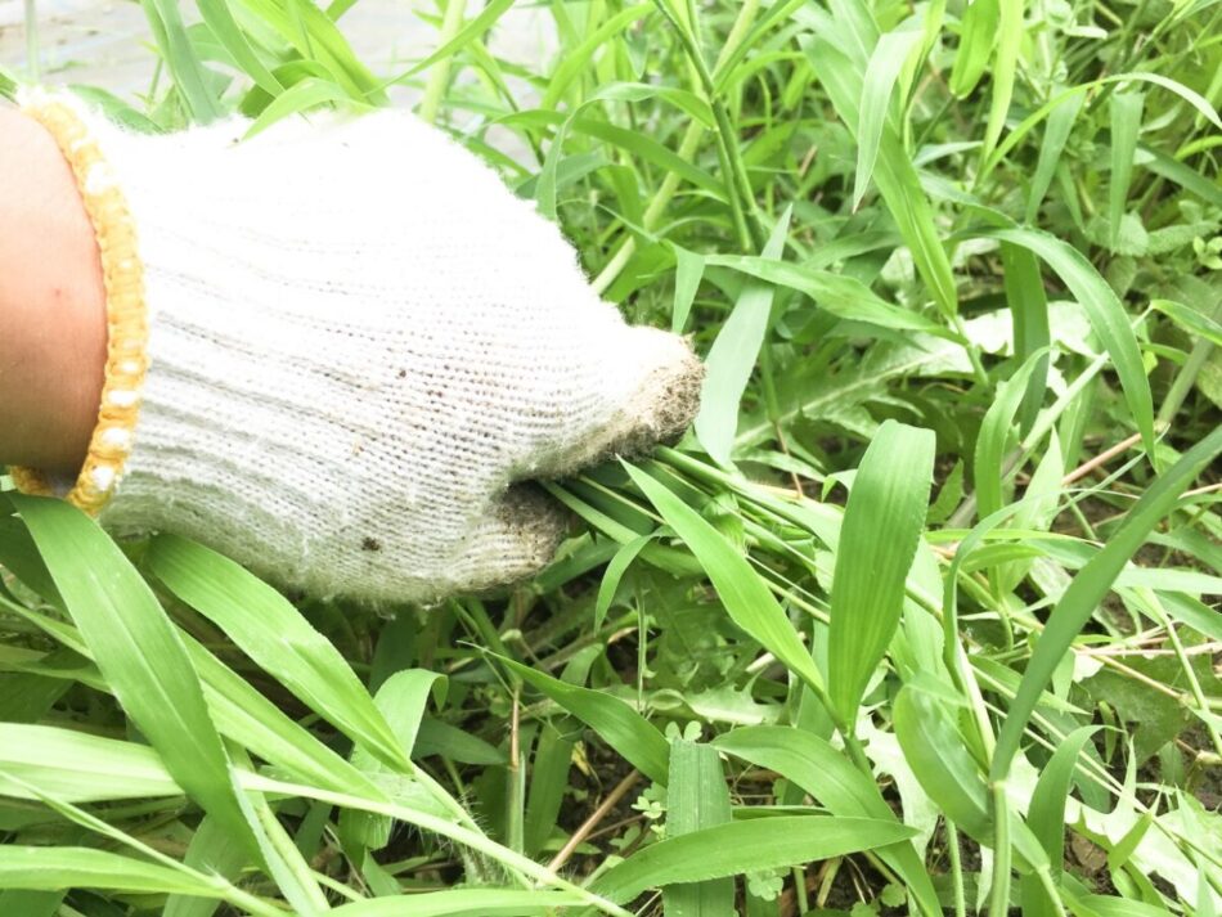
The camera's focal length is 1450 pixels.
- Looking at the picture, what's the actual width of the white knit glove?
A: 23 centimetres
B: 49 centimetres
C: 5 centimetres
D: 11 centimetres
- D
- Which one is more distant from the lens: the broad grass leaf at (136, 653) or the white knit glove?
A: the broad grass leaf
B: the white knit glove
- B
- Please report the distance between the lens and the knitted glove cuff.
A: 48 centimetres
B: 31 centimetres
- B
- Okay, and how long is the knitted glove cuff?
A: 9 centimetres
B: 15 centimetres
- A
